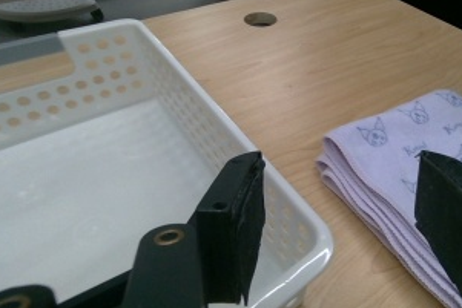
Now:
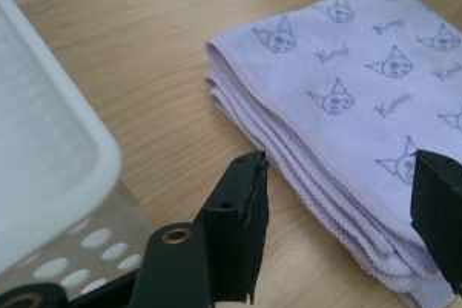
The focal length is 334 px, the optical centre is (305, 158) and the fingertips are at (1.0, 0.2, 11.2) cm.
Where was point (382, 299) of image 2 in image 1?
out of view
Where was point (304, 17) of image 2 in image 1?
[393, 118]
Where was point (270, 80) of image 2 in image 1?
[373, 168]
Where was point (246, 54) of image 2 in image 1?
[354, 147]
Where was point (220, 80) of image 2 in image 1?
[333, 165]
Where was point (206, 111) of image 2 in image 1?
[316, 186]
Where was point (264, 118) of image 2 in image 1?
[371, 198]
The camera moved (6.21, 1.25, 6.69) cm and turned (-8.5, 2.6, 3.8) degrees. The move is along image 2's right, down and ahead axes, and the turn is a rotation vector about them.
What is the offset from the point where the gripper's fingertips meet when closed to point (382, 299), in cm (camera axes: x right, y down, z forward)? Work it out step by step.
In image 1: out of view, so can't triangulate
Depth ≈ 15.8 cm
Right of the camera = (x - centre x) * depth / focal length = (382 - 305) * 15.8 / 334 = 3.6 cm
Down from the camera = (y - centre y) * depth / focal length = (299 - 158) * 15.8 / 334 = 6.7 cm
From the fingertips = (right, down, depth) - fingertips = (3.6, 6.7, 15.8) - (1.0, 0.2, 11.2) = (2.6, 6.5, 4.6) cm
Between the fingers? no
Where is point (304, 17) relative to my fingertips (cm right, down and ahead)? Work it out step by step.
In image 1: (393, 118)
Lens distortion: small
Corrected for the turn = (393, 118) rotated by (8.5, -2.6, -3.8) degrees = (375, 62)
Parallax in x = 375 - 304 = 71 px
Pixels from centre = 375 - 305 = 70 px
Depth = (focal length * move right - pixels from centre * move ahead) / parallax = (334 * 6.21 - 70 * 6.69) / 71 = (2074.14 - 468.3) / 71 = 1605.84 / 71 = 22.6 cm
Right of the camera = (x - centre x) * depth / focal length = (304 - 305) * 22.6 / 334 = -0.1 cm
Down from the camera = (y - centre y) * depth / focal length = (17 - 158) * 22.6 / 334 = -9.5 cm
From the fingertips = (right, down, depth) - fingertips = (-0.1, -9.5, 22.6) - (1.0, 0.2, 11.2) = (-1.1, -9.7, 11.4) cm
Between the fingers? no
